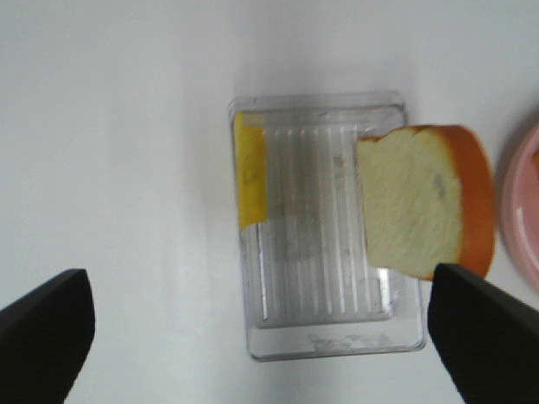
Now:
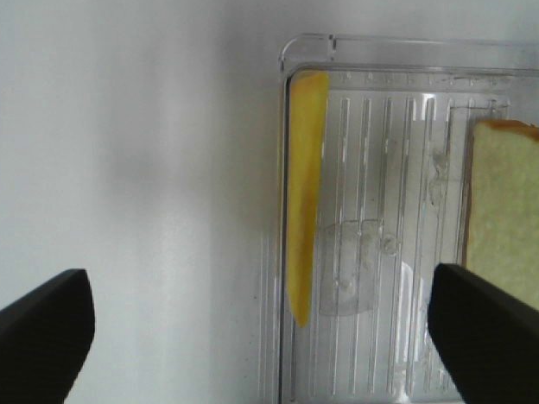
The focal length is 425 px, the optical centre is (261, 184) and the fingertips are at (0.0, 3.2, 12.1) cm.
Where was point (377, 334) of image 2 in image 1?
[314, 274]
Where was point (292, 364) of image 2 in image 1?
[262, 296]
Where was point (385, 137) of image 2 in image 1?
[303, 152]
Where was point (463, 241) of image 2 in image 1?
[362, 210]
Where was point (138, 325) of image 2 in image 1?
[163, 272]
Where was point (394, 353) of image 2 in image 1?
[326, 286]
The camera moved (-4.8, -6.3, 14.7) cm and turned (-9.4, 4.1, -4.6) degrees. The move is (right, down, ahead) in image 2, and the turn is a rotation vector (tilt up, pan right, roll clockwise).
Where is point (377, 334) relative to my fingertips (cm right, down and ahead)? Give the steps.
In image 1: (314, 274)
Lens distortion: small
Corrected for the turn = (314, 274) rotated by (9.4, -4.1, 4.6) degrees = (278, 205)
Disparity in y = 205 - 334 = -129 px
Pixels from centre = 205 - 184 = 21 px
Depth = (focal length * move down - pixels from centre * move ahead) / disparity = (425 * (-6.3) - 21 * 14.7) / (-129) = (-2677.5 - 308.7) / (-129) = -2986.2 / (-129) = 23.1 cm
Right of the camera = (x - centre x) * depth / focal length = (377 - 261) * 23.1 / 425 = 6.3 cm
Down from the camera = (y - centre y) * depth / focal length = (334 - 184) * 23.1 / 425 = 8.2 cm
From the fingertips = (right, down, depth) - fingertips = (6.3, 8.2, 23.1) - (0.0, 3.2, 12.1) = (6.3, 5.0, 11.0) cm
Between the fingers? no
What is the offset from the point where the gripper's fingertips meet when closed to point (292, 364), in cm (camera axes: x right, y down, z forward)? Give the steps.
In image 1: (262, 296)
Lens distortion: small
Corrected for the turn = (262, 296) rotated by (9.4, -4.1, 4.6) degrees = (226, 223)
Disparity in y = 223 - 364 = -141 px
Pixels from centre = 223 - 184 = 39 px
Depth = (focal length * move down - pixels from centre * move ahead) / disparity = (425 * (-6.3) - 39 * 14.7) / (-141) = (-2677.5 - 573.3) / (-141) = -3250.8 / (-141) = 23.1 cm
Right of the camera = (x - centre x) * depth / focal length = (292 - 261) * 23.1 / 425 = 1.7 cm
Down from the camera = (y - centre y) * depth / focal length = (364 - 184) * 23.1 / 425 = 9.8 cm
From the fingertips = (right, down, depth) - fingertips = (1.7, 9.8, 23.1) - (0.0, 3.2, 12.1) = (1.7, 6.6, 11.0) cm
Between the fingers? no
